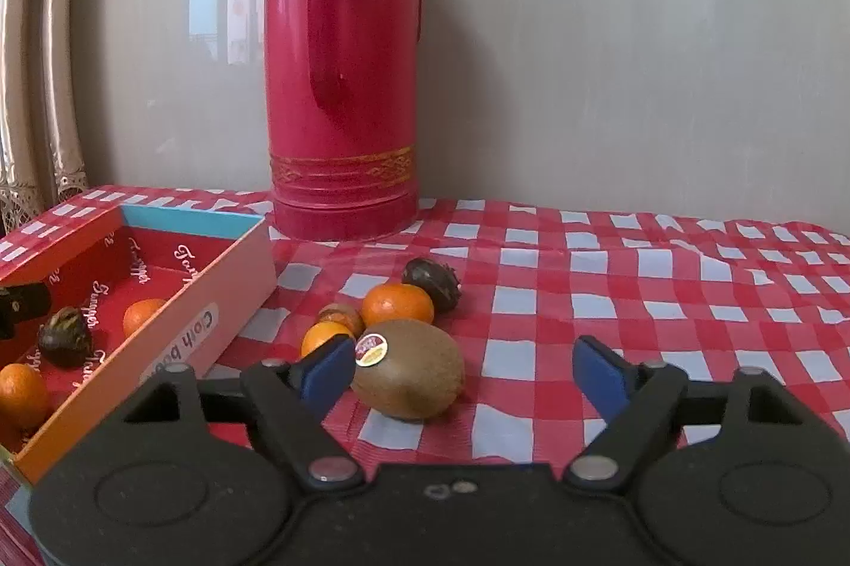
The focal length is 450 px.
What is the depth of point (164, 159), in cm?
55.7
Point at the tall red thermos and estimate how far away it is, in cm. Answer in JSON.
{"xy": [343, 71], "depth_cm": 32.9}
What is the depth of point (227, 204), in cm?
46.7
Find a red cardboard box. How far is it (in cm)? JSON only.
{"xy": [197, 304], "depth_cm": 21.2}
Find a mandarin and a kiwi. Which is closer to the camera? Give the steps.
Mandarin: at (398, 304), depth ≈ 24.7 cm
Kiwi: at (412, 378), depth ≈ 19.1 cm
Compare the depths: 19.1 < 24.7
Answer: kiwi
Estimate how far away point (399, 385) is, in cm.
18.8
